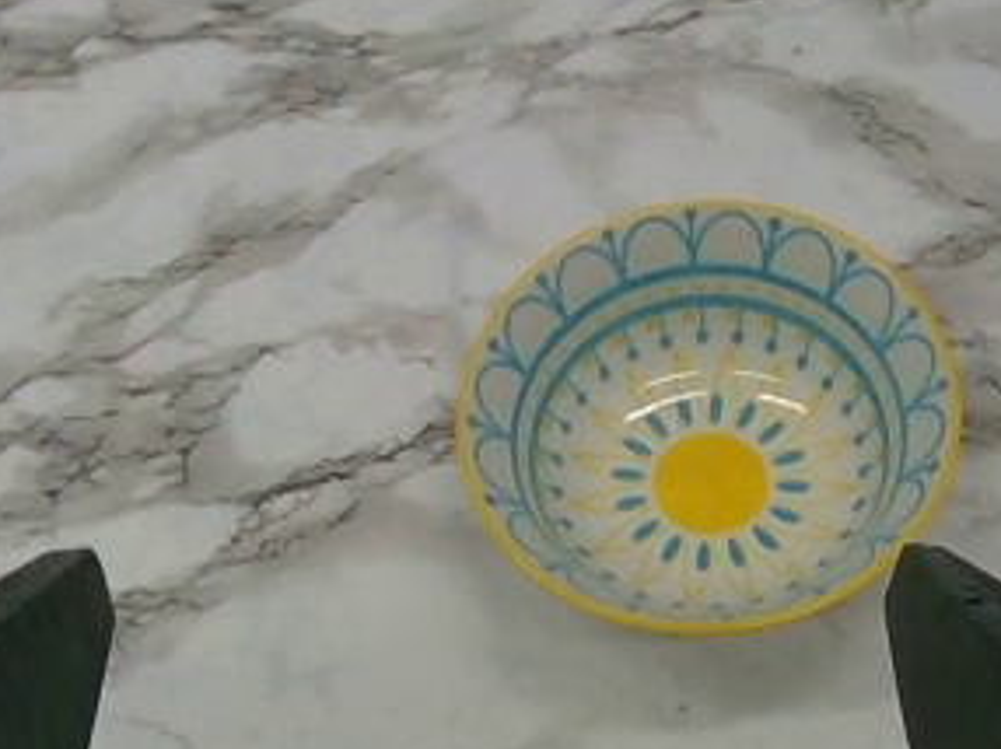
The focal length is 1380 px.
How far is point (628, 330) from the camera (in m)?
0.385
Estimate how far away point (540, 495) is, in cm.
36.5
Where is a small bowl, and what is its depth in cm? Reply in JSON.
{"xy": [705, 425], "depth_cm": 38.7}
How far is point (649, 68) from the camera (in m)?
0.466
